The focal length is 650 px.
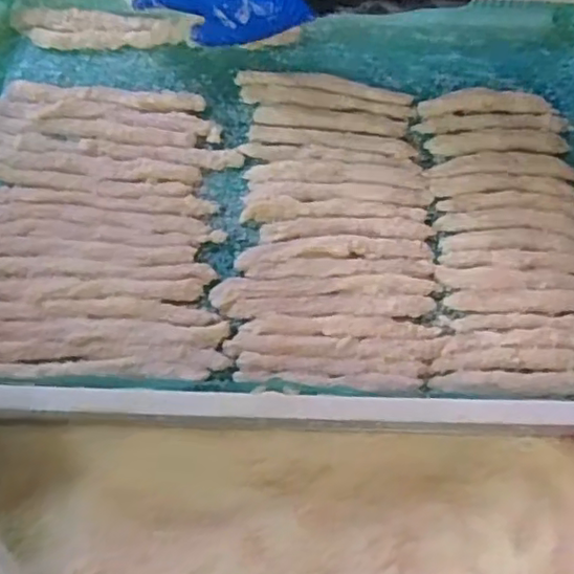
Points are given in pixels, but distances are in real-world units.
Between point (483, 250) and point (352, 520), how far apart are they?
9.63 inches

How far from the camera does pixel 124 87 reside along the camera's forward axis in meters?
0.593

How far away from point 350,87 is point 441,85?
8.7cm

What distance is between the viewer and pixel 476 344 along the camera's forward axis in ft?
1.678

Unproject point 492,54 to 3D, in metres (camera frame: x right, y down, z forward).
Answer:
(0.195, -0.220, 0.600)

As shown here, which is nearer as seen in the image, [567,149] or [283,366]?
[283,366]

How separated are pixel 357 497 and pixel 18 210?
0.371 meters

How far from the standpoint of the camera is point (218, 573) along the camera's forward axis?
532 millimetres

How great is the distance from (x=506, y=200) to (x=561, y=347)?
0.427ft

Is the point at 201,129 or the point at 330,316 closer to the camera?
the point at 330,316

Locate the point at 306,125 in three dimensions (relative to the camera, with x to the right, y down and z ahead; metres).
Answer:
(0.018, -0.144, 0.570)

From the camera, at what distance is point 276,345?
0.513 metres

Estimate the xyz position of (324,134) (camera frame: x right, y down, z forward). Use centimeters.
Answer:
(3.3, -13.4, 56.2)

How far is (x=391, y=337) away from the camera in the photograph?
512mm

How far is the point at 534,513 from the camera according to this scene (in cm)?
50.7

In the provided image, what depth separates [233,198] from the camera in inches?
22.01

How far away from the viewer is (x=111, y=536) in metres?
0.538

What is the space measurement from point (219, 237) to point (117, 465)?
20.6cm

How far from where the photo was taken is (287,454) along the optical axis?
0.538m

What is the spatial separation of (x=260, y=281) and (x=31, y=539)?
0.282 m
